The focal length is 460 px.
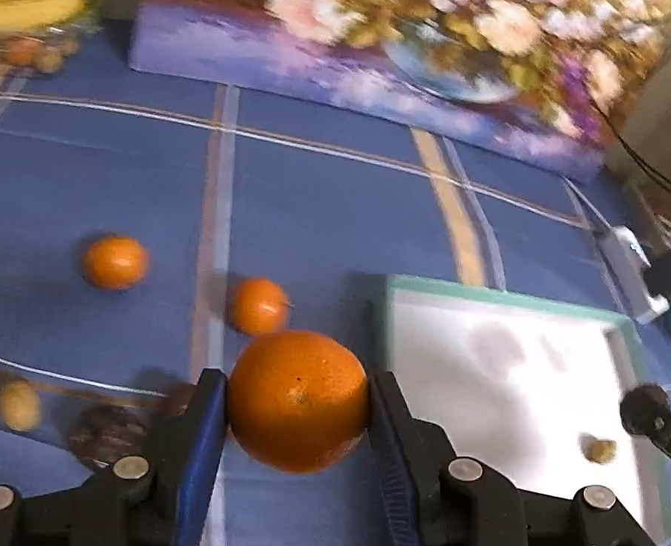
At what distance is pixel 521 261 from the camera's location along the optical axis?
0.411m

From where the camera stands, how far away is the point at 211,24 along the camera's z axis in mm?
348

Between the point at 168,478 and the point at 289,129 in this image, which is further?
the point at 289,129

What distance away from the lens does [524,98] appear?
45.7 cm

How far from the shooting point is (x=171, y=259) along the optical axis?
27.8cm

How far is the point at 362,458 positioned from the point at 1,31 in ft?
1.417

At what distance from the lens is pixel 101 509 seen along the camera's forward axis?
5.9 centimetres

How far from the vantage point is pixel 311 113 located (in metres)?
0.412

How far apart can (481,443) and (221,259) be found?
0.218 metres

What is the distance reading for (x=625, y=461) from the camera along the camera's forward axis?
1.100ft

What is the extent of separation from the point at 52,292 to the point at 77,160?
11.0cm

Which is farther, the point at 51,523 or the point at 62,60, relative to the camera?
the point at 62,60

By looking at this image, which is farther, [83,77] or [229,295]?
[83,77]

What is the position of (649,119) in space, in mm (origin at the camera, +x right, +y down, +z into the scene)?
(514, -238, 580)

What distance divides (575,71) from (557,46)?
45mm

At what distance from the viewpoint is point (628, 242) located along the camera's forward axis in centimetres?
48.6

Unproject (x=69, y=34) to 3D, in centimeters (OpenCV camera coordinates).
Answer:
(-23.0, -21.1, 31.3)
